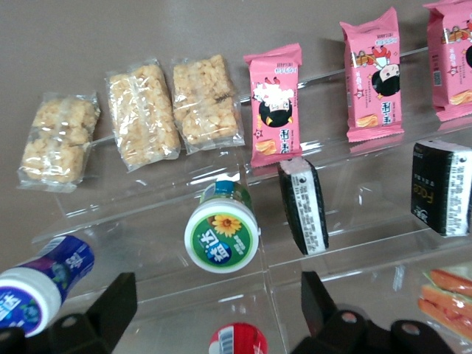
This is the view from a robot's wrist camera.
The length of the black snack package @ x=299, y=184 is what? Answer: 3.3 inches
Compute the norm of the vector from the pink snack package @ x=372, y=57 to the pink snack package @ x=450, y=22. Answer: 3.1 inches
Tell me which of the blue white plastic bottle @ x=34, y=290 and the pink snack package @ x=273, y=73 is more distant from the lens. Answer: The pink snack package
